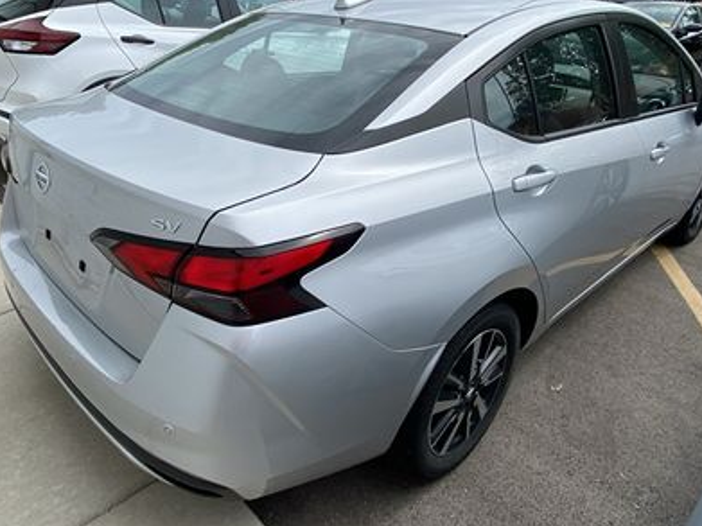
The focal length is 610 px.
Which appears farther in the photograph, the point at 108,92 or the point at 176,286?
the point at 108,92

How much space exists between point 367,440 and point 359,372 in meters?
0.29

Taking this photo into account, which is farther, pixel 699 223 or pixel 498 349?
pixel 699 223

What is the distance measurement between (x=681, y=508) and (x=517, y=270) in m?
1.07

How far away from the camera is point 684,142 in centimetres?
341

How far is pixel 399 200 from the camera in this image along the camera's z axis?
177 cm

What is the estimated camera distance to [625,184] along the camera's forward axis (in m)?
2.87

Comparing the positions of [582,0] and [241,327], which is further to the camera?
[582,0]

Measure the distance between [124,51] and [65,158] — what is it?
10.7ft

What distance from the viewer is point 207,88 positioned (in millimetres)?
2261

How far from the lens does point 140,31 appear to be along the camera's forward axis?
15.7ft

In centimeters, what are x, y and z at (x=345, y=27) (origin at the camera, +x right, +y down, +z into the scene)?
(-2, -96, 244)

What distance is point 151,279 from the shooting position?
5.15 feet

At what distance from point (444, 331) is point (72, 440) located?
1492 mm

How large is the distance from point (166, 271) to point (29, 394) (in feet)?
4.73

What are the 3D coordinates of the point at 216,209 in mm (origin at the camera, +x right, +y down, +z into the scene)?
(-339, -135, 1501)

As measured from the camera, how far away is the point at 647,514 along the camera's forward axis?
2321 millimetres

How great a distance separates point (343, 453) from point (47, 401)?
141 centimetres

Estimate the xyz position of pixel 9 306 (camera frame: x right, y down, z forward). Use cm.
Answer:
(-179, 23, 310)

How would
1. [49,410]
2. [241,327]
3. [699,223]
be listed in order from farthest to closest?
[699,223] → [49,410] → [241,327]

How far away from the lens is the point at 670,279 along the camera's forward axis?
4045mm

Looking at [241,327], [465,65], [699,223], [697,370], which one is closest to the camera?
[241,327]

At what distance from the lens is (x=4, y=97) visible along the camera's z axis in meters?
4.40
